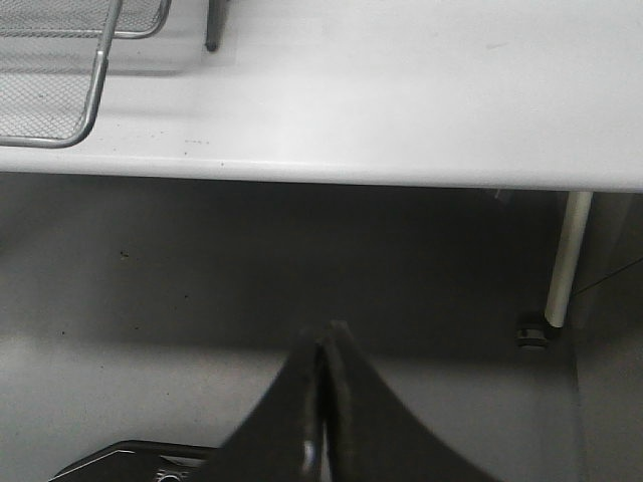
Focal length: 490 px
The point at (452, 56) — depth in cm?
Answer: Around 42.6 centimetres
How long would a straight line from the point at (540, 102) to the point at (437, 324) be in cm?
Answer: Around 75.6 centimetres
Tell me the distance from the viewpoint to the point at (16, 409). Give it in cm.
Answer: Around 107.7 centimetres
I'd like the distance from the camera to the point at (540, 102). Give it in cm.
Answer: Around 40.7 centimetres
Estimate the distance between the camera and the point at (222, 152). Give it in cm.
Answer: Around 40.3 centimetres
how far away is the point at (437, 324) from the camera in this shot
Give it in cm.
Answer: Around 108.9 centimetres
